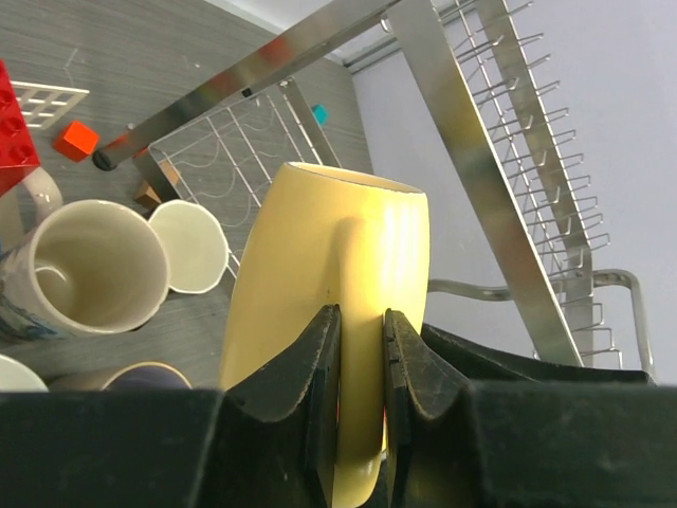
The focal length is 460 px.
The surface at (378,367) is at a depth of 12.9 centimeters.
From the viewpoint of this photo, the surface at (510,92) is 50.8 centimeters away.
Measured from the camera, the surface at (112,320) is 34.5 centimeters away.
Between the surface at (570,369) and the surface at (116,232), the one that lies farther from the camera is the surface at (116,232).
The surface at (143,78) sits 54.2 centimeters from the camera.
